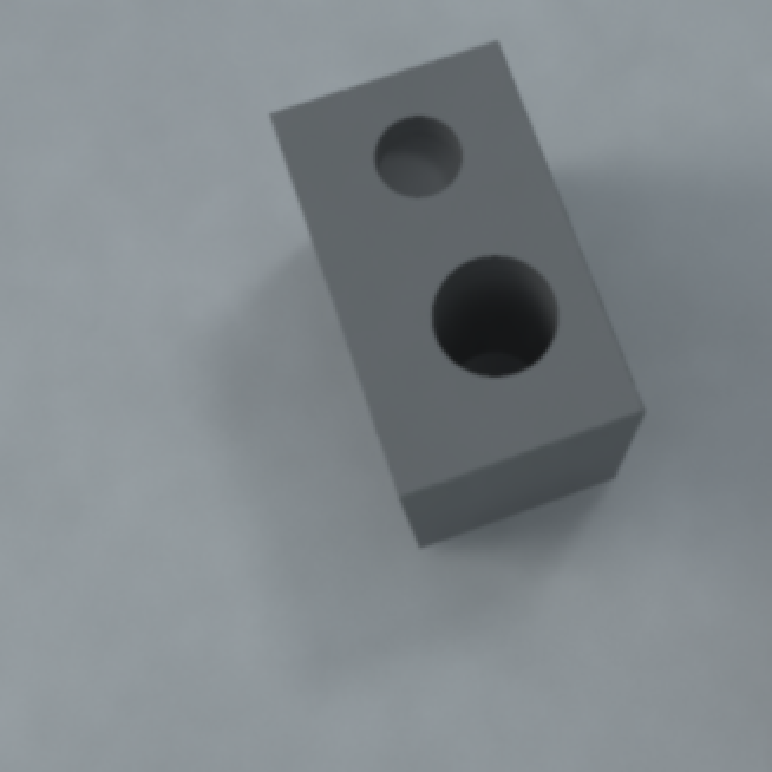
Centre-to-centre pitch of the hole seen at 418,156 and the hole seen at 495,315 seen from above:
36 millimetres
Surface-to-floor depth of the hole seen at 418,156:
10 millimetres
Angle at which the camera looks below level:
76°
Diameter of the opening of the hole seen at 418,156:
18 millimetres
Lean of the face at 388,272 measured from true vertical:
90°
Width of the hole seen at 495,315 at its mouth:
25 millimetres
